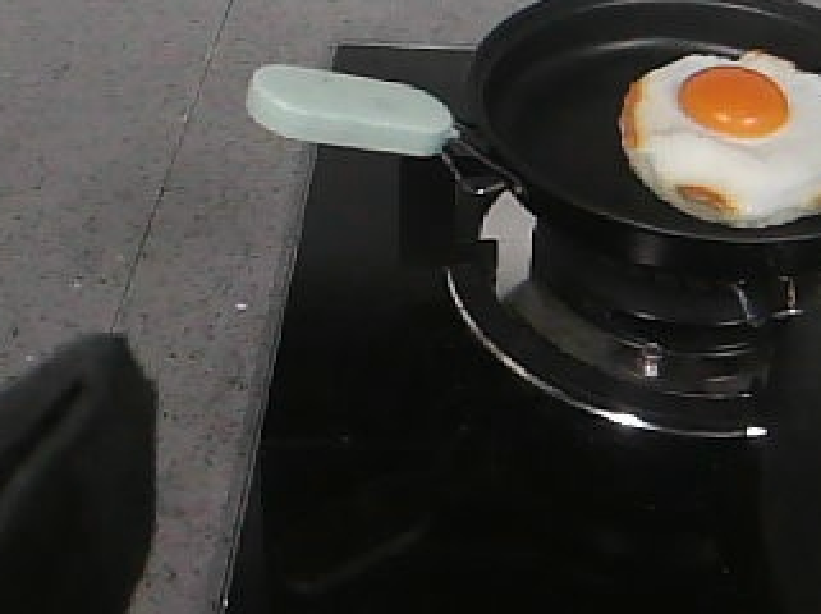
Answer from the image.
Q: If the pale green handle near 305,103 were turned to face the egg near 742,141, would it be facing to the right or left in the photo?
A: right
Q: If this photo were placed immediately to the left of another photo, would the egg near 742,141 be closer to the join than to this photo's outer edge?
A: yes
